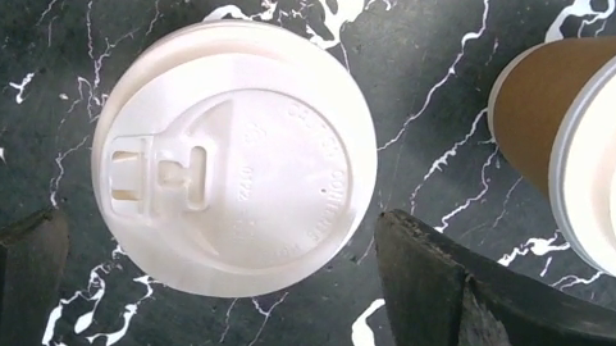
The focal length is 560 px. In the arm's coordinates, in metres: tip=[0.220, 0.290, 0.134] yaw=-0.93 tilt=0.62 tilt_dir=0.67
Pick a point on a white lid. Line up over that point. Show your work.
White lid: at (236, 154)
Going straight down, the gripper lands at: (220, 203)
Gap right in the picture ≈ 0.005 m
Gap up in the picture ≈ 0.015 m
Picture right, in the arm's axes = (cos(yaw), sin(yaw)) = (cos(-0.93), sin(-0.93)) = (0.598, -0.802)
Picture up, in the arm's axes = (-sin(yaw), cos(yaw)) = (0.802, 0.598)
Move = gap right · picture right + gap up · picture up = 0.005 · (0.598, -0.802) + 0.015 · (0.802, 0.598) = (0.015, 0.005) m
Goal = tip + move = (0.220, 0.290) + (0.015, 0.005) = (0.235, 0.295) m
Length of the move = √(0.015² + 0.005²) = 0.016 m
Lined up to begin with (within 0.02 m)? 0.016 < 0.02, so yes
